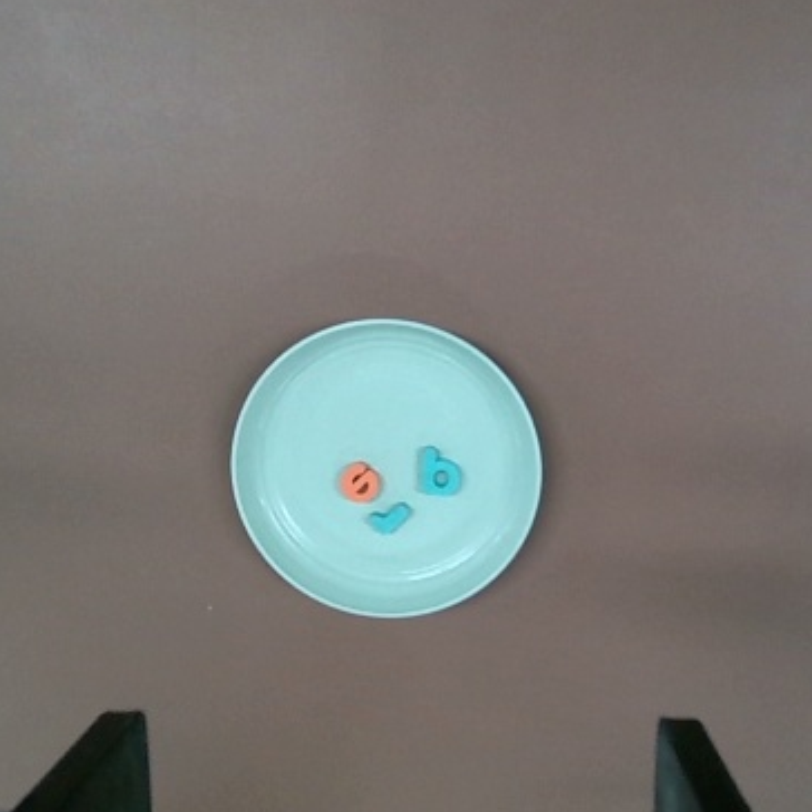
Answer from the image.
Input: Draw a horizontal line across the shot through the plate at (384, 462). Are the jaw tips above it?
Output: No.
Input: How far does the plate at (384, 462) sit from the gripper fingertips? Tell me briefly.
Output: Estimated at 41.2 centimetres.
